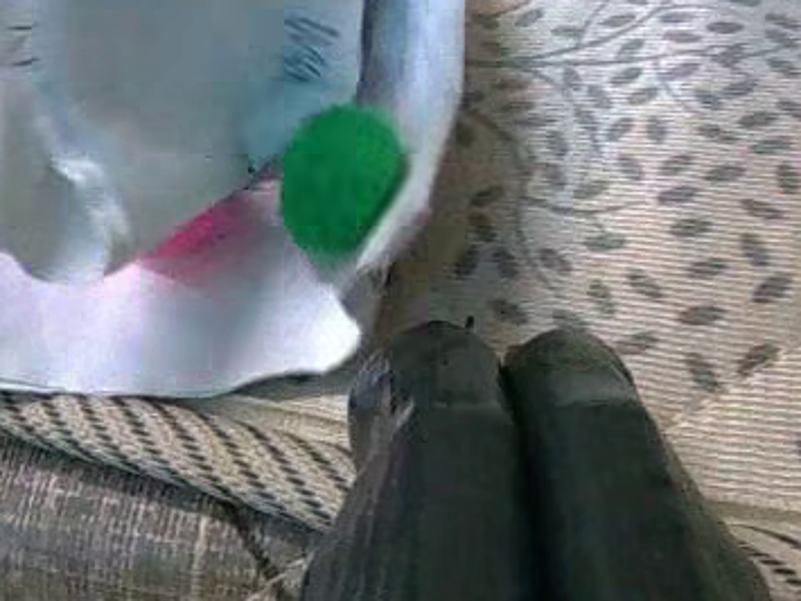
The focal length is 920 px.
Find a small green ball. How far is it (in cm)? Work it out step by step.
Location: (346, 163)
Edges: (286, 148), (384, 209)
Size in the image = √((384 − 286)² + (209 − 148)²) = 115 px
Real size ≈ 1.3 cm
Depth = focal length × real size ÷ size in the image = 920 × 1.3 ÷ 115 = 10.4 cm
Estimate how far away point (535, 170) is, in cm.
12.5
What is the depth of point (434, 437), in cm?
7.1
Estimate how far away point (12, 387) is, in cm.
10.9
